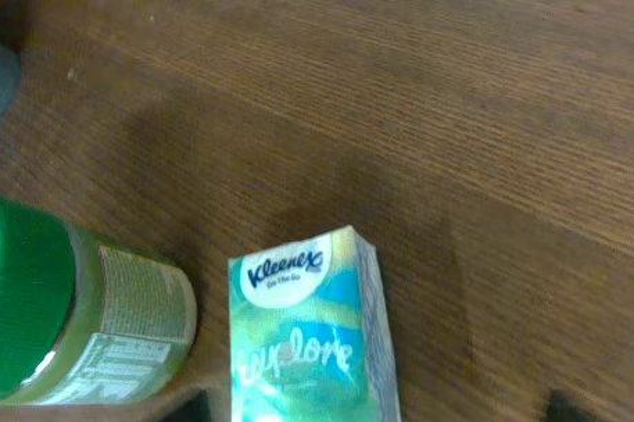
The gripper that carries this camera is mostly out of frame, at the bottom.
required lateral move for the green-lidded jar: left
the teal packet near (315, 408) side relative to gripper (left/right): left
jaw tips to the teal packet forward along the tool axis: 3.1 cm
